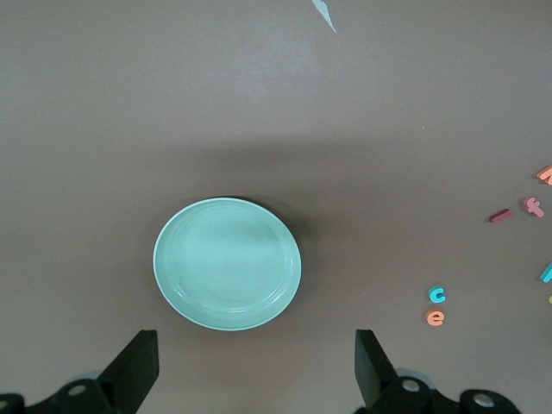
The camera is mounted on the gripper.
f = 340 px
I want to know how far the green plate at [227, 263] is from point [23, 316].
I'd say 32.5 cm.
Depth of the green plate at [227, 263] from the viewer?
Depth: 46.9 cm.
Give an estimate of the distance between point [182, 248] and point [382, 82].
33.6 cm or so.
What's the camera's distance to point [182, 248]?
About 46.0 cm.
